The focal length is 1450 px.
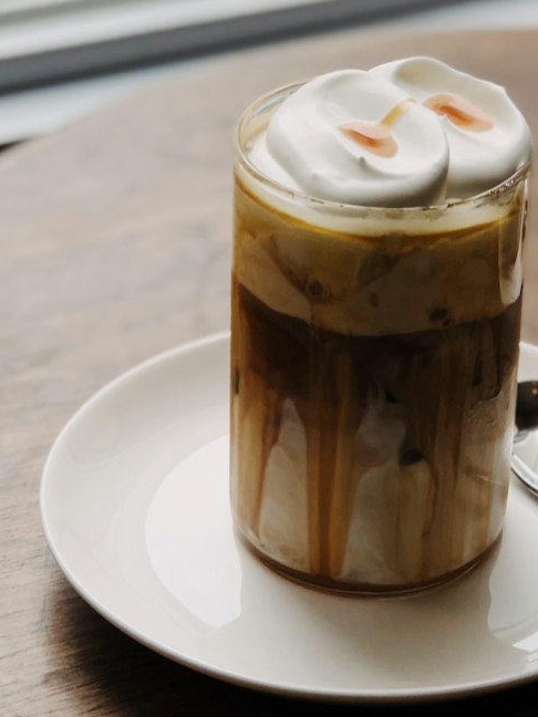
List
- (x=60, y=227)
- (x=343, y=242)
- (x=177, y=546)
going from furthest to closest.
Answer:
(x=60, y=227) > (x=177, y=546) > (x=343, y=242)

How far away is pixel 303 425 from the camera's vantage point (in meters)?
0.49

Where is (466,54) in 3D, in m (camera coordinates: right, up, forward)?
(0.13, 0.20, 0.93)

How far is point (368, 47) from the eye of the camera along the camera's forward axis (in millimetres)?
905

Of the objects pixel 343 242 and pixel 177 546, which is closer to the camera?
pixel 343 242

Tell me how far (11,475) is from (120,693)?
0.13 meters

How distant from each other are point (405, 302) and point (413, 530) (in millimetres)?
86

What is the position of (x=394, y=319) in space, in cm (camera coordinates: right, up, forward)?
(4, 1, 46)

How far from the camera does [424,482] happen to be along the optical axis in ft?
1.60

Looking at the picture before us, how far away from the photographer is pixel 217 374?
61 centimetres

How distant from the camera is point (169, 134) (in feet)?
2.80

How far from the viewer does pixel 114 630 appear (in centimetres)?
51

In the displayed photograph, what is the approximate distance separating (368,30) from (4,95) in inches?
13.6

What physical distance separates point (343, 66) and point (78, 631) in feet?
1.65

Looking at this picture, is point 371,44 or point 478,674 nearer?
point 478,674

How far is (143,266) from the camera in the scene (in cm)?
73

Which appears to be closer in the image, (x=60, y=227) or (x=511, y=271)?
(x=511, y=271)

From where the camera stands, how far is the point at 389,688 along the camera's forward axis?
18.0 inches

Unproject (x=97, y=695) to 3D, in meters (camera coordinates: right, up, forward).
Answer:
(-0.06, -0.11, 0.48)

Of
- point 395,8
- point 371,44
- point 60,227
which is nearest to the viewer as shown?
point 60,227

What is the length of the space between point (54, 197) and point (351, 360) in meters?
0.36

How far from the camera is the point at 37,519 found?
1.84 feet

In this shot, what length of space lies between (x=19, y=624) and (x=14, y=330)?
0.19 m
